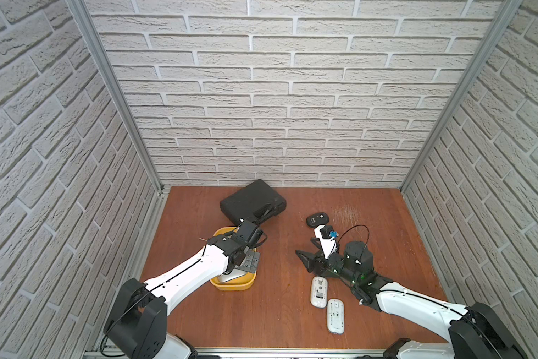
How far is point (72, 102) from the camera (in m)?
0.712
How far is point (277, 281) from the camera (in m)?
0.940
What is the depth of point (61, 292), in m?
0.686
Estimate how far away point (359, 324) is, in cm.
84.6
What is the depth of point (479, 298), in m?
0.821
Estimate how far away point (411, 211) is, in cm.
121.2
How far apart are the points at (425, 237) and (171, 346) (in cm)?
106.1
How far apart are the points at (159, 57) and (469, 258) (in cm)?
121.8
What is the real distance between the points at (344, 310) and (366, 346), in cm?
11.8
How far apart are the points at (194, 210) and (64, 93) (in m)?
0.592
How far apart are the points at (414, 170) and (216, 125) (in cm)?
88.8
